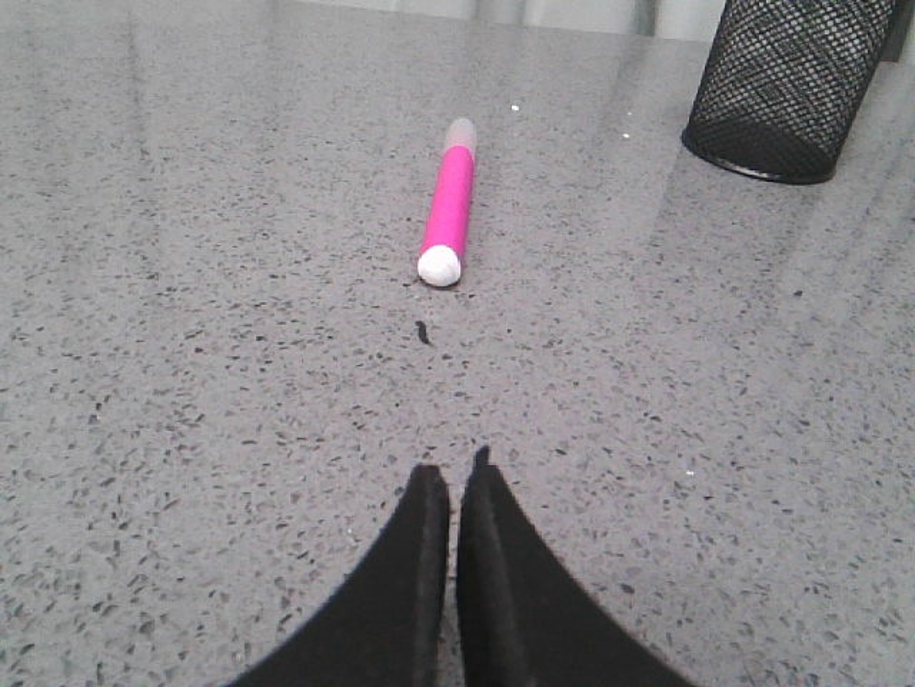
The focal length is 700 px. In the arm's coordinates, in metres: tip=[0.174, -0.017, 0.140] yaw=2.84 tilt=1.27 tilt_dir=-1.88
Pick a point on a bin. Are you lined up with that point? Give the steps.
Bin: at (794, 83)
Going straight down, the gripper lands at: (441, 640)
Gap right in the image ≈ 0.161 m
Gap up in the image ≈ 0.258 m
Image right, in the arm's axes = (cos(yaw), sin(yaw)) = (cos(2.84), sin(2.84)) = (-0.955, 0.297)
Image up, in the arm's axes = (-sin(yaw), cos(yaw)) = (-0.297, -0.955)
Move = gap right · image right + gap up · image up = 0.161 · (-0.955, 0.297) + 0.258 · (-0.297, -0.955) = (-0.230, -0.199) m
New position = tip + move = (0.174, -0.017) + (-0.230, -0.199) = (-0.056, -0.216) m
Length of the move = √((-0.230)² + (-0.199)²) = 0.304 m
Lined up (within 0.02 m)? 0.304 ≥ 0.02, so no
